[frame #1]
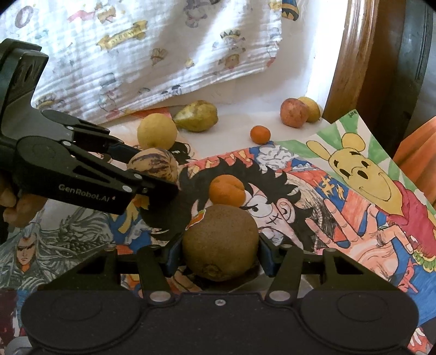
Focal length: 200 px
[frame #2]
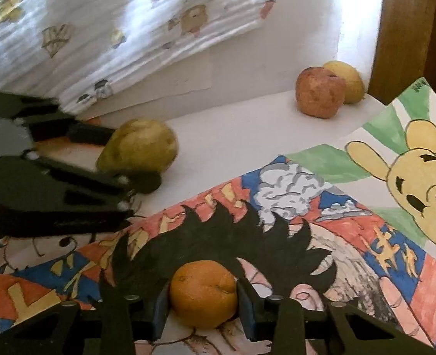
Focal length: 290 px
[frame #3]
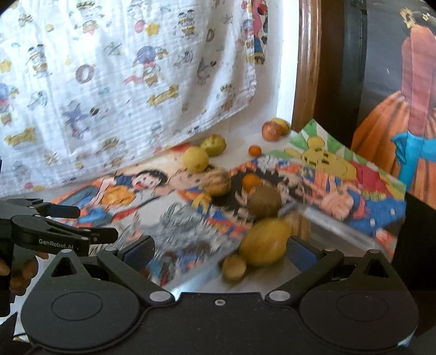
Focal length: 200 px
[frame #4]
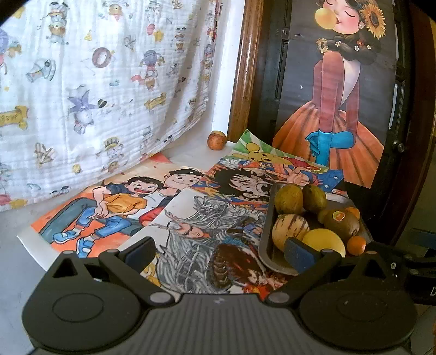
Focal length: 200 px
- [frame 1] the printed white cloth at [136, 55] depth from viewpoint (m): 0.22
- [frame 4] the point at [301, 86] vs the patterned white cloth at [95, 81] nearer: patterned white cloth at [95, 81]
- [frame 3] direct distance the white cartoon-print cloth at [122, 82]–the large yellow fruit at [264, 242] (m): 0.36
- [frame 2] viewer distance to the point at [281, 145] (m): 0.29
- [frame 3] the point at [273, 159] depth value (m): 0.49
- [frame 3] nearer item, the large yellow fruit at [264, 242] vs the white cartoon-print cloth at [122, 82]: large yellow fruit
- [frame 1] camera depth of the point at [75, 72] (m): 0.19
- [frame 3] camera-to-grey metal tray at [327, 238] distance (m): 0.28
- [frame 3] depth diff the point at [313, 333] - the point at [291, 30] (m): -0.44
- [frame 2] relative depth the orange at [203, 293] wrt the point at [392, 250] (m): -0.04
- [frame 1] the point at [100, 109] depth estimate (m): 0.25
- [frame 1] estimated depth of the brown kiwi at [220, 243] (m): 0.11
